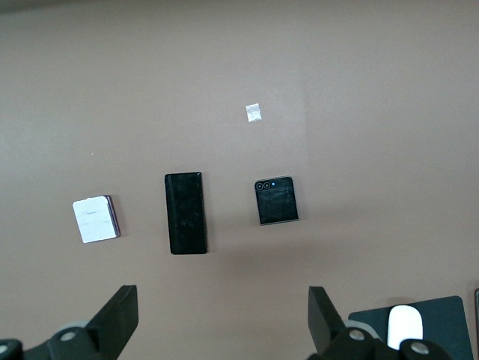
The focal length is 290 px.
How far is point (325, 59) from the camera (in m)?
0.501
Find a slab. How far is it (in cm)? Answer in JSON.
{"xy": [186, 213], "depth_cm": 55.4}
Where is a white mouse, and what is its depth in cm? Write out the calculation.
Position in the image: (404, 323)
Endpoints: (388, 327), (422, 327)
Size in pixels = 422 - 388 = 34 px
True size ≈ 5.8 cm
Depth = focal length · true size / size in pixels = 290 · 5.8 / 34 = 49.5 cm
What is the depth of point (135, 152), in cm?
55.4
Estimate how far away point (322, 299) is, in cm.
13.2
